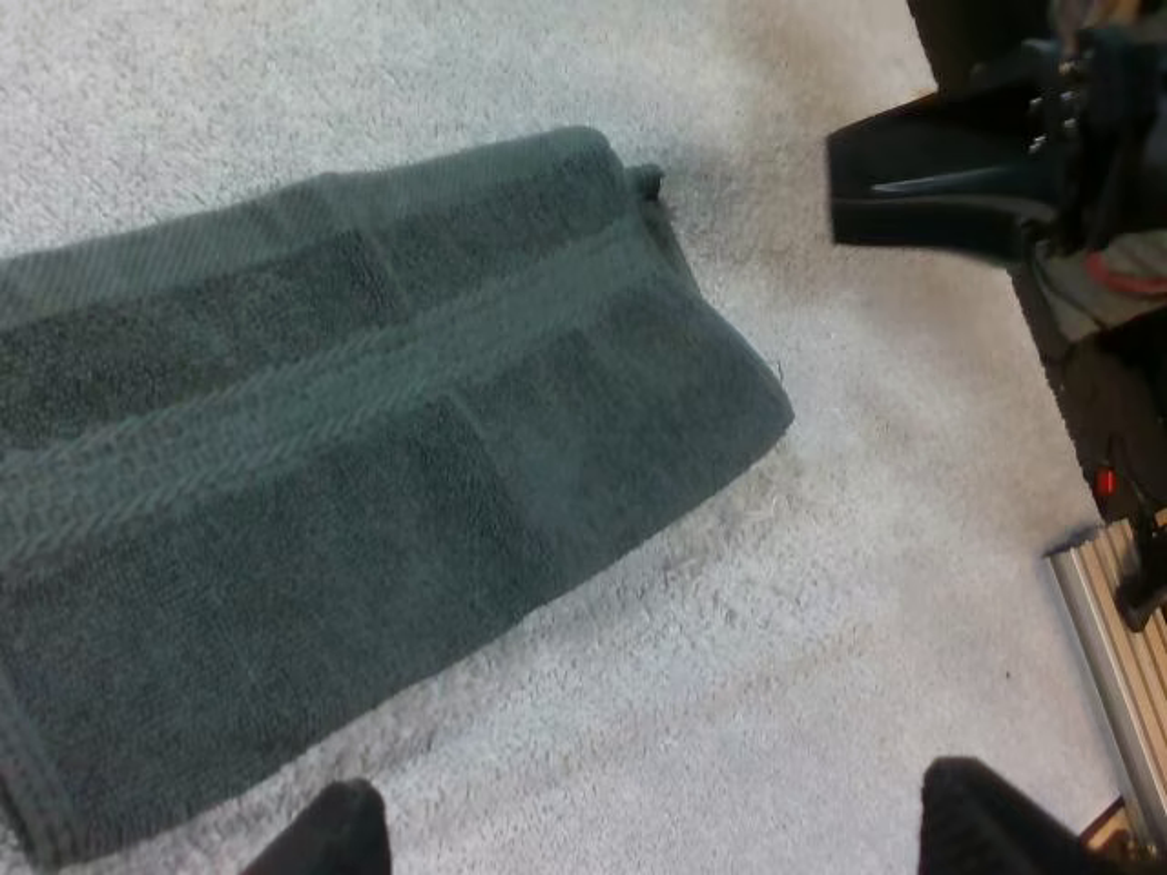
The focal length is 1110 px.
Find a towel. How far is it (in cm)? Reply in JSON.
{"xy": [330, 420], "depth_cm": 30.1}
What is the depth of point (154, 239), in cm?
28.2
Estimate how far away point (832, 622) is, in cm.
41.8
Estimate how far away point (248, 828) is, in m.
0.26
